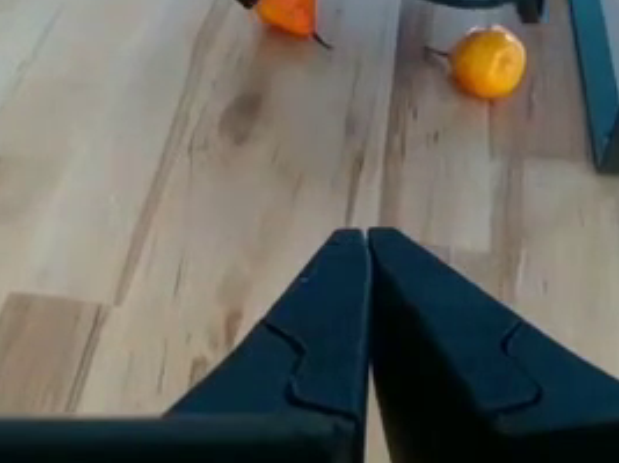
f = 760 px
need width of the small round orange fruit at pixel [490, 63]
[m]
=> 0.034 meters
Give the depth of the small round orange fruit at pixel [490, 63] relative to the camera. [m]
=> 0.327 meters
